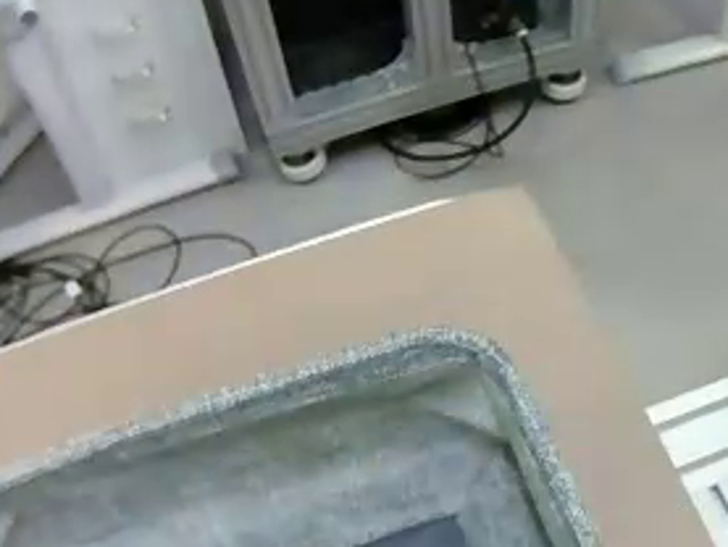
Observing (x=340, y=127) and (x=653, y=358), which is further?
(x=340, y=127)

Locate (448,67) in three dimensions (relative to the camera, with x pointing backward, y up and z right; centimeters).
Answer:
(-161.7, 35.8, 13.9)

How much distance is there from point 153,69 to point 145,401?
122.1 cm

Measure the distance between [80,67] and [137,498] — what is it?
4.115 ft

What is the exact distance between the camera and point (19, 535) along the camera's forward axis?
342 mm

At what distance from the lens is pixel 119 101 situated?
156.3 cm

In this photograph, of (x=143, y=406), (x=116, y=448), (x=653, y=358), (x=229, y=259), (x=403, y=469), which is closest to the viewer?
(x=116, y=448)

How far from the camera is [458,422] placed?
363 millimetres

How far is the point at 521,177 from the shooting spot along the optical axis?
163.4 cm

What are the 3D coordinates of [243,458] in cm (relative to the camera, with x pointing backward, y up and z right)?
(-35.7, -7.0, -4.7)

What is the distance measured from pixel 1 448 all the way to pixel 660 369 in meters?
1.140

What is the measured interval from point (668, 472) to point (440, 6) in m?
1.222

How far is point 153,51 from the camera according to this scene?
1521mm

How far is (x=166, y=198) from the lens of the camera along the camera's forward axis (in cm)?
171.0

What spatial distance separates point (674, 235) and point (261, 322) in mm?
1215

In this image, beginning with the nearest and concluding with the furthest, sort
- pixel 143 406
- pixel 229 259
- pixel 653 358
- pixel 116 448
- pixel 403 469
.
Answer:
pixel 116 448
pixel 403 469
pixel 143 406
pixel 653 358
pixel 229 259

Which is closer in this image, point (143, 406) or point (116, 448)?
point (116, 448)

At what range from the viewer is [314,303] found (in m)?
0.448

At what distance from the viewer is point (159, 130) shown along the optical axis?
1.642m

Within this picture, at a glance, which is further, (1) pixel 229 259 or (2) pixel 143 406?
(1) pixel 229 259

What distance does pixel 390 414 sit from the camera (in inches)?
14.23

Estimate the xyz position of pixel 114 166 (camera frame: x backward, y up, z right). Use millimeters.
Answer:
(-1661, 196, -446)

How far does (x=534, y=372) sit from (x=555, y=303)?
0.038 m
